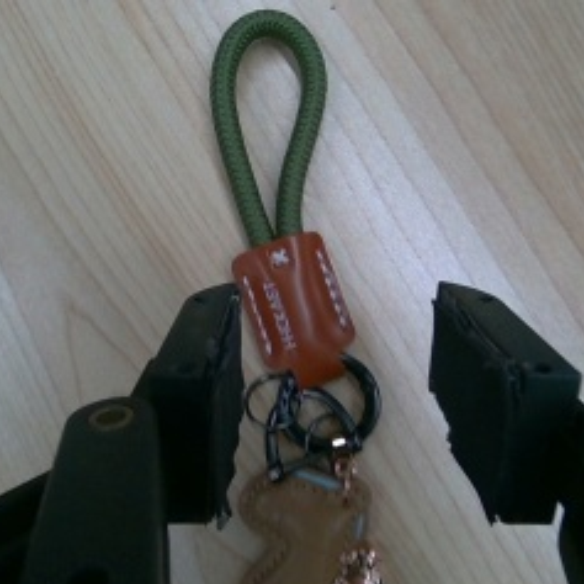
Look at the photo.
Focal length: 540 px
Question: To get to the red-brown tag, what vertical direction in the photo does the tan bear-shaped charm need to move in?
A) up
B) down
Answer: A) up

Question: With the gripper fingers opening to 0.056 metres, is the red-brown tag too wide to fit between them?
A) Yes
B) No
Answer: B) No

